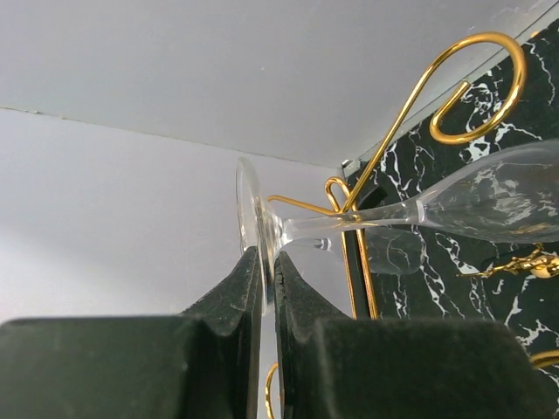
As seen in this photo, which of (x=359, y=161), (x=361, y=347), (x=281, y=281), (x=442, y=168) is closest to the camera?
(x=361, y=347)

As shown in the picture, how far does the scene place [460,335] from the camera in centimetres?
3.2

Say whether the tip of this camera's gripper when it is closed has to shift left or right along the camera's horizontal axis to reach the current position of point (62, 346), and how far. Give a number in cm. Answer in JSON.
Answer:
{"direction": "left", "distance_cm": 1.8}

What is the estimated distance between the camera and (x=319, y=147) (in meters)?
0.63

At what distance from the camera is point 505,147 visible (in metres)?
0.41

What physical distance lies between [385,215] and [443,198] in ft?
0.09

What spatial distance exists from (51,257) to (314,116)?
1.371ft

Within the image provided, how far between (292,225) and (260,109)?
0.40 metres

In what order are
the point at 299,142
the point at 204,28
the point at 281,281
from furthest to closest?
1. the point at 299,142
2. the point at 204,28
3. the point at 281,281

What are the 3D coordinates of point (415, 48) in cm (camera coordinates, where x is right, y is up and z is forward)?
(18.4, 21.1, 43.8)

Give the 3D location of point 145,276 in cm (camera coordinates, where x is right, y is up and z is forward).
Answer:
(-16.9, -8.6, 45.3)

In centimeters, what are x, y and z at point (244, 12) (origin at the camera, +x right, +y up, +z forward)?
(-3.1, 22.3, 38.0)

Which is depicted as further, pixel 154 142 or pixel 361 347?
pixel 154 142

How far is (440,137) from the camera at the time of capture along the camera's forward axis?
17.4 cm

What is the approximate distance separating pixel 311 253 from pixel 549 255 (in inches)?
13.02

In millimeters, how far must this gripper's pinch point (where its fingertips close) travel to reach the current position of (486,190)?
100

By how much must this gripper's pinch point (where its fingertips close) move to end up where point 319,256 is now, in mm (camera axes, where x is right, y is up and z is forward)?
(82, -58, 448)

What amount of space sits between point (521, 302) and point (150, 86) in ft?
1.69

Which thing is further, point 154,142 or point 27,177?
point 154,142

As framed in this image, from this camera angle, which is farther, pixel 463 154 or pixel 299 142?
pixel 299 142

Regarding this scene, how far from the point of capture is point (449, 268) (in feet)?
1.50

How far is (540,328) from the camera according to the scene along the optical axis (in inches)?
13.47

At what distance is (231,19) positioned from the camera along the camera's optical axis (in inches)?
15.19

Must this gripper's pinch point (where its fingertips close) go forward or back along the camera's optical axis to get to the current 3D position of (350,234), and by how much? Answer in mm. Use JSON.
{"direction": "forward", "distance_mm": 77}

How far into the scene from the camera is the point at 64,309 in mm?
397

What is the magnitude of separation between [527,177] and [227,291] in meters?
0.14

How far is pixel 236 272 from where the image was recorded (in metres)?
0.11
